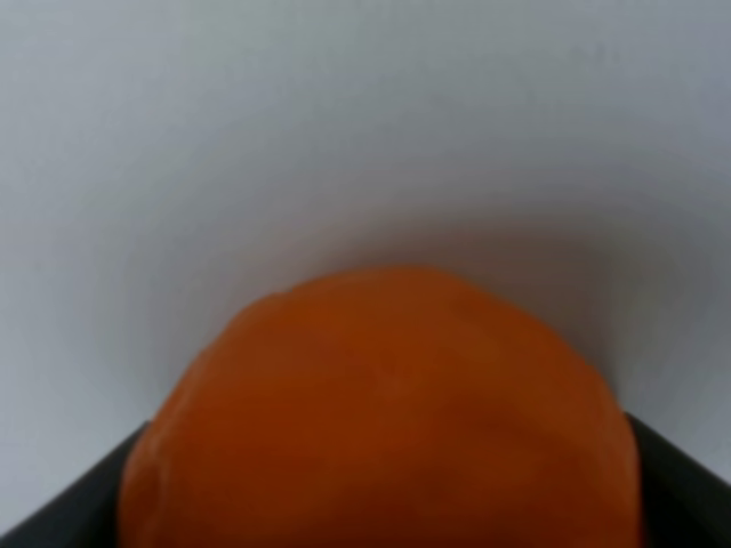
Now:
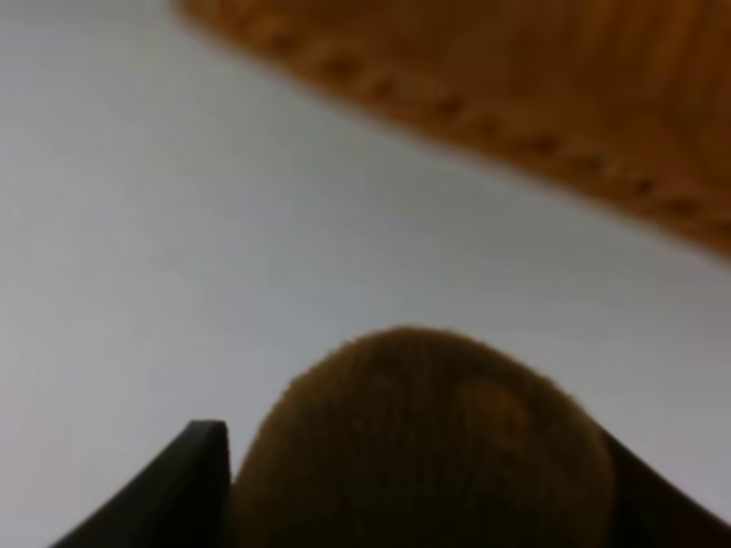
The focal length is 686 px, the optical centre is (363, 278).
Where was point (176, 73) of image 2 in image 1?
out of view
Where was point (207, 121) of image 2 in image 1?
out of view
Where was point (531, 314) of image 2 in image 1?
out of view
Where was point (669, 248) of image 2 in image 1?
out of view
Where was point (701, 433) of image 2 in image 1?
out of view
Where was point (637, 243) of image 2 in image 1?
out of view
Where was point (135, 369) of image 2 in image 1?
out of view
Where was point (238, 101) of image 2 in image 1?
out of view
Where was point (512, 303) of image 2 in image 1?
out of view
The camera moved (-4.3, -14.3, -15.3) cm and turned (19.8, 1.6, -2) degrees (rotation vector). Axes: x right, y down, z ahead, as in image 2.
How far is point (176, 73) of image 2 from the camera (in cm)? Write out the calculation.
Match in image 1: out of view, so can't triangulate
Estimated depth ≈ 23.0 cm
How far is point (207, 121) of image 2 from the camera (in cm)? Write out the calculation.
Match in image 1: out of view, so can't triangulate
Estimated depth ≈ 23.2 cm
